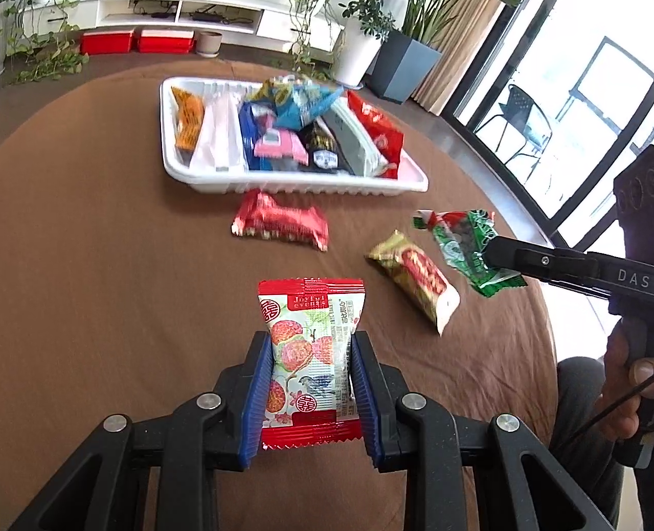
is there a red-and-white fruit-print snack packet here
Reply YES or NO. -> YES
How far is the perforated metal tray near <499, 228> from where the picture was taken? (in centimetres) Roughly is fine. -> This photo doesn't show any perforated metal tray.
need distance the small red foil packet near <282, 223> to the spot at <94, 193>
(in centimetres) Roughly is fine. -> ~15 cm
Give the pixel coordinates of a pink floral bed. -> This photo doesn't show any pink floral bed.
Point to a white tray, then give the depth in centimetres. -> <300, 184>, 26 cm
Need to know if the red bag near <379, 131> is further from the camera than the spot at <313, 15>. Reply YES or NO. -> NO
